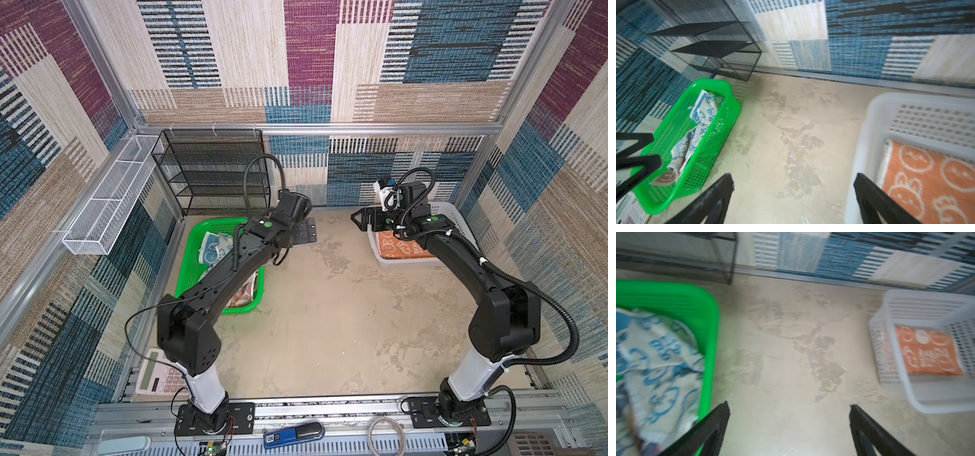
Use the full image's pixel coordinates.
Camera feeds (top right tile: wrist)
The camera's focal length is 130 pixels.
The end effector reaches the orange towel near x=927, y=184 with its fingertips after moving 230mm to the right, 115mm down and 74mm forward.
